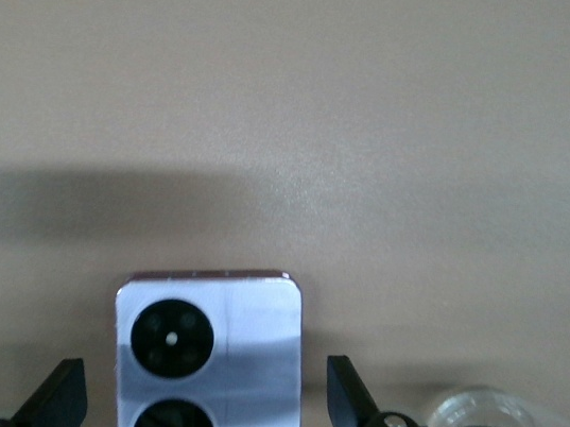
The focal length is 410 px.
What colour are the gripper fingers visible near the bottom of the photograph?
The gripper fingers are black.

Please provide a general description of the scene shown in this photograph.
The photograph shows a silvery phone with large, round, dark camera lenses against a plain beige-grey surface. Two dark gripper fingers are visible on either side of it, and part of a clear, rounded object appears in the lower right corner. Soft shadows fall across the surface.

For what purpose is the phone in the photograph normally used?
Making calls and sending messages.

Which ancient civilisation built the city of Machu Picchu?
Machu Picchu was built by the Inca civilisation.

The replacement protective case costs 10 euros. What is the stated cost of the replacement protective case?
The replacement protective case costs 10 euros.

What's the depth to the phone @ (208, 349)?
16.2 cm, roughly.

